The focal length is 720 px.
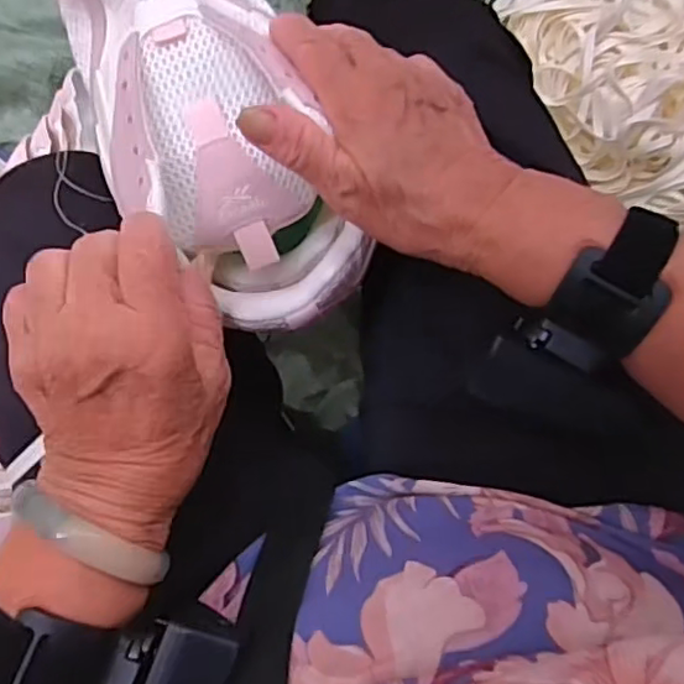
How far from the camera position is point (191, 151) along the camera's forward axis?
0.323 m

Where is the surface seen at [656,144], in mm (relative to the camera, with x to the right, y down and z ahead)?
(273, -173, 634)

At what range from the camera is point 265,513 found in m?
0.371

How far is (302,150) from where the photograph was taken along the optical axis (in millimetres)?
289

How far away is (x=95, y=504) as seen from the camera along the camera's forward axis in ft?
0.880

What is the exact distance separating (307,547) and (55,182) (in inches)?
8.66

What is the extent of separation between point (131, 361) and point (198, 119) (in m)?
0.127

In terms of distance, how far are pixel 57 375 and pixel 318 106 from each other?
0.495 ft

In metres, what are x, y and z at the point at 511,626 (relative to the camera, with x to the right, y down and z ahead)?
(0.064, 0.108, 0.279)

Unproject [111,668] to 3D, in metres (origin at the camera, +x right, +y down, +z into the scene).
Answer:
(-0.088, 0.124, 0.274)

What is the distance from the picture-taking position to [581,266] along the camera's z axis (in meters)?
0.270

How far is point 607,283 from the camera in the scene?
26.8 cm

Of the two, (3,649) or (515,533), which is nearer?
(3,649)

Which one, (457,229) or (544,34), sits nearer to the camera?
(457,229)

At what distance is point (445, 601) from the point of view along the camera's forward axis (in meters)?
0.288

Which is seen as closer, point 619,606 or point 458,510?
point 619,606

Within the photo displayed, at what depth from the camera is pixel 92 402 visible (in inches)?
10.34

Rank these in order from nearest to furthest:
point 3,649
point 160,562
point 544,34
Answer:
point 3,649 < point 160,562 < point 544,34

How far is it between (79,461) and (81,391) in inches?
1.16

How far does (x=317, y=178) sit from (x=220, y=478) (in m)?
0.174

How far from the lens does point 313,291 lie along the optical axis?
0.322 meters

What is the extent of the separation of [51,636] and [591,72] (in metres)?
0.605

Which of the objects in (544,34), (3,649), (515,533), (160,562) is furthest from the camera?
(544,34)
